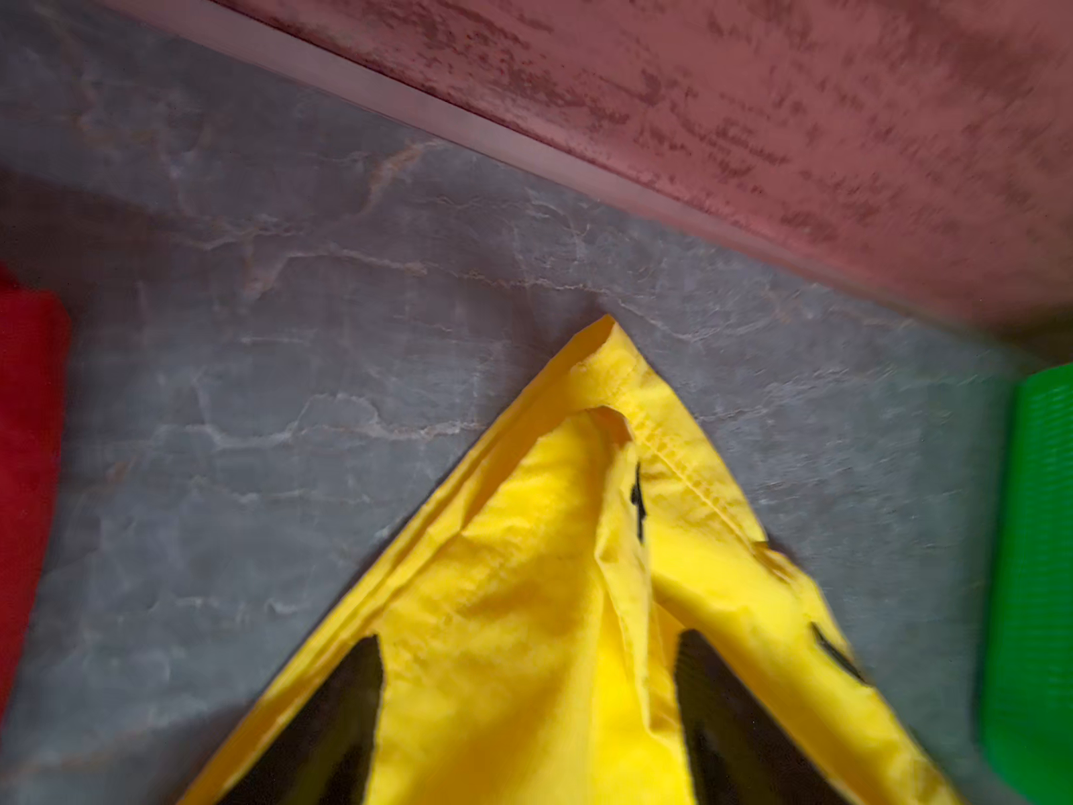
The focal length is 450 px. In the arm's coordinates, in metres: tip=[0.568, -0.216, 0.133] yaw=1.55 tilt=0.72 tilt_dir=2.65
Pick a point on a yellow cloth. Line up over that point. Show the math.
Yellow cloth: at (526, 613)
Going straight down, the gripper lands at: (431, 570)
Gap right in the picture ~ 0.034 m
Gap up in the picture ~ -0.014 m
Picture right, in the arm's axes = (cos(yaw), sin(yaw)) = (cos(1.55), sin(1.55)) = (0.021, 1.000)
Picture up, in the arm's axes = (-sin(yaw), cos(yaw)) = (-1.000, 0.021)
Move = gap right * picture right + gap up * picture up = 0.034 * (0.021, 1.000) + (-0.014) * (-1.000, 0.021) = (0.015, 0.034) m
New position = tip + move = (0.568, -0.216) + (0.015, 0.034) = (0.583, -0.182) m
Length of the move = sqrt(0.015**2 + 0.034**2) = 0.037 m
Lined up before the move (within 0.02 m)? 0.037 >= 0.02, so no
